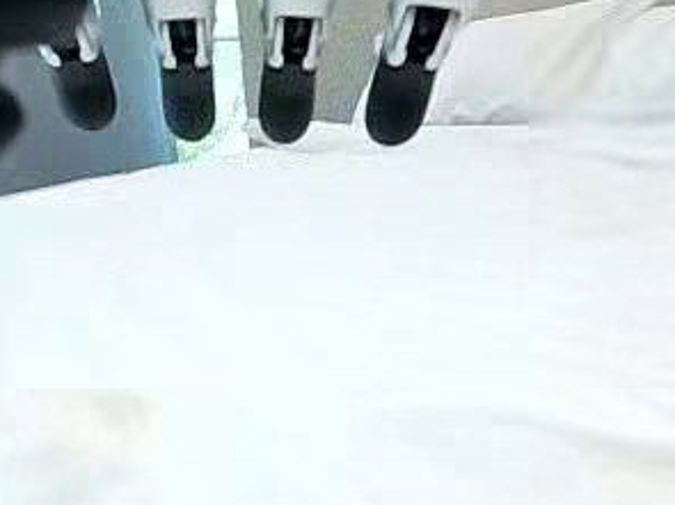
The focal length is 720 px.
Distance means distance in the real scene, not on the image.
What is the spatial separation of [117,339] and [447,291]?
0.673 feet

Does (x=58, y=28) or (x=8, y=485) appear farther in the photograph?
(x=8, y=485)

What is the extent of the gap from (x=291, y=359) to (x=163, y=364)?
71 mm

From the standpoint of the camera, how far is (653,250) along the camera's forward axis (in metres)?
0.506

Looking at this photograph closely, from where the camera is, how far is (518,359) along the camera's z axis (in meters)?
0.376

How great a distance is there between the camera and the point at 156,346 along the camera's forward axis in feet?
1.358

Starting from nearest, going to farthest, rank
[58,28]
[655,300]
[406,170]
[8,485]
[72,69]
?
[58,28] < [72,69] < [8,485] < [655,300] < [406,170]

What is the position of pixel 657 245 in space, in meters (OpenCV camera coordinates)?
(0.201, -0.005, 0.514)

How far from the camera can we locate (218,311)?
0.461m

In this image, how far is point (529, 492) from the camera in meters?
0.271

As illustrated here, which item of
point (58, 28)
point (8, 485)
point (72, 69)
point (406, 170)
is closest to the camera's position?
point (58, 28)

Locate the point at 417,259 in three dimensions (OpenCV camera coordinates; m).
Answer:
(0.054, 0.005, 0.523)

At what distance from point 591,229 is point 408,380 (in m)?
0.247

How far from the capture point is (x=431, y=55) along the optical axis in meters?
0.167

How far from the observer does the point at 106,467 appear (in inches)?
11.18

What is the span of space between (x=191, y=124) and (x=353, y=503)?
150 mm

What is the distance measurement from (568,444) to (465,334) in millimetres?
112

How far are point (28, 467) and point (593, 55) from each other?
81.5 cm

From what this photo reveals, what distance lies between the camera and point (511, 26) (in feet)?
3.069

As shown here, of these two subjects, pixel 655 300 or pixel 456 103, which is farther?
pixel 456 103

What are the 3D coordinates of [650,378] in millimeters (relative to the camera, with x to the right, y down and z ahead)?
(134, 55, 349)

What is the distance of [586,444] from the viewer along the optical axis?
300 mm

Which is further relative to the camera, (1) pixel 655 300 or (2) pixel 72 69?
(1) pixel 655 300
